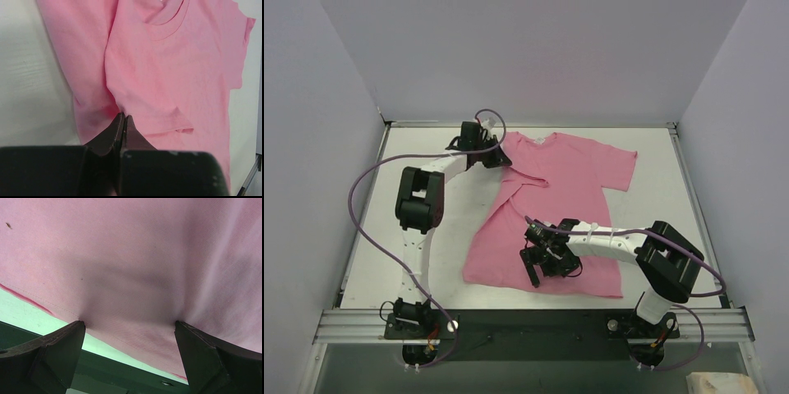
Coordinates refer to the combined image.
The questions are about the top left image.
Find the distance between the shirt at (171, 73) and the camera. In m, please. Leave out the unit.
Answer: 0.239
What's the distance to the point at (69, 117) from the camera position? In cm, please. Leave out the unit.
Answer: 14.9
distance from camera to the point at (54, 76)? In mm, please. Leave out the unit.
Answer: 137
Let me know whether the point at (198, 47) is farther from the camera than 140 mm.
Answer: Yep.
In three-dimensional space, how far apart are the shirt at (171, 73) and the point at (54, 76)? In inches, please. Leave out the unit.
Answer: 6.4
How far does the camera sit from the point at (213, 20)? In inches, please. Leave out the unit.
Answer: 11.8
